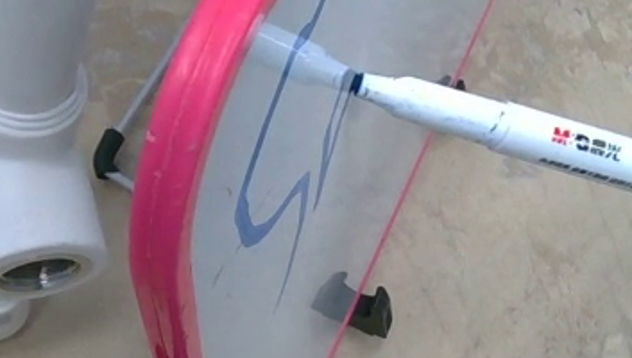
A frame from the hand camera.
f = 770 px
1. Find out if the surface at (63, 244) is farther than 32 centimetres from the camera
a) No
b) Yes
a) No
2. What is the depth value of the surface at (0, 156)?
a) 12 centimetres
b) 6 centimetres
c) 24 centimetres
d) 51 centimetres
c) 24 centimetres
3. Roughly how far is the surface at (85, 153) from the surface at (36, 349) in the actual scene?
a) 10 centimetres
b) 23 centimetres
a) 10 centimetres
